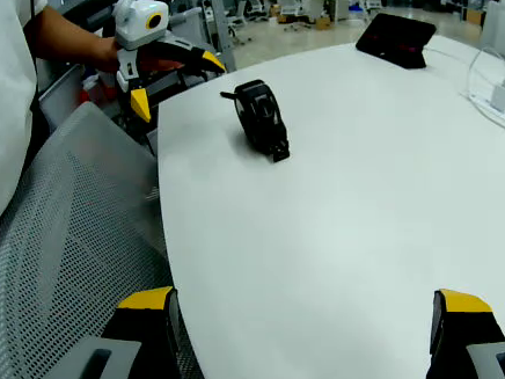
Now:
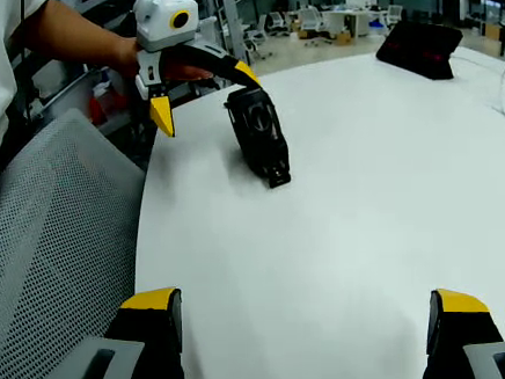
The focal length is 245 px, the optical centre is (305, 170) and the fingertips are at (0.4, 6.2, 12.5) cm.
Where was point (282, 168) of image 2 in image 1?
[283, 147]
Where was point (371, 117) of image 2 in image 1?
[353, 104]
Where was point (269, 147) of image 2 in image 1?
[271, 130]
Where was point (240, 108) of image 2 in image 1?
[248, 99]
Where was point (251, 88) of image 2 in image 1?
[255, 82]
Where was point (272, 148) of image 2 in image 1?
[274, 131]
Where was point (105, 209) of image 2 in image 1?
[127, 190]
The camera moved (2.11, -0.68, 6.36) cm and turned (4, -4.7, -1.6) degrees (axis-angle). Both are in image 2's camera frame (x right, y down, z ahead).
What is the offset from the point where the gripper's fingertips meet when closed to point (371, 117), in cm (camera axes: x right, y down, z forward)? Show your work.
Match in image 1: (353, 104)
Lens distortion: small
Without the rotation = (353, 104) rotated by (-4, 4.7, 1.6) degrees = (375, 123)
Parallax in y = 123 - 117 = 6 px, too small to triangulate
Estimated depth ≈ 33.8 cm
Right of the camera ≈ 9.5 cm
Down from the camera ≈ -7.6 cm
From the fingertips = (right, down, depth) - fingertips = (9.5, -7.6, 33.8) - (0.4, 6.2, 12.5) = (9.1, -13.8, 21.3) cm
Between the fingers? no
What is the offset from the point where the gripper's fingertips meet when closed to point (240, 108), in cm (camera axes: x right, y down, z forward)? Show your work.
Match in image 1: (248, 99)
Lens distortion: small
Without the rotation = (248, 99) rotated by (-4, 4.7, 1.6) degrees = (271, 117)
Parallax in x = 271 - 240 = 31 px
Pixels from centre = 271 - 305 = -34 px
Depth = (focal length × move right - pixels from centre × move ahead) / parallax = (245 × 2.11 - (-34) × 6.36) / 31 = (516.95 - (-216.24)) / 31 = 733.19 / 31 = 23.7 cm
Right of the camera ≈ -6.5 cm
Down from the camera ≈ -6.3 cm
From the fingertips = (right, down, depth) - fingertips = (-6.5, -6.3, 23.7) - (0.4, 6.2, 12.5) = (-6.9, -12.5, 11.2) cm
Between the fingers? no
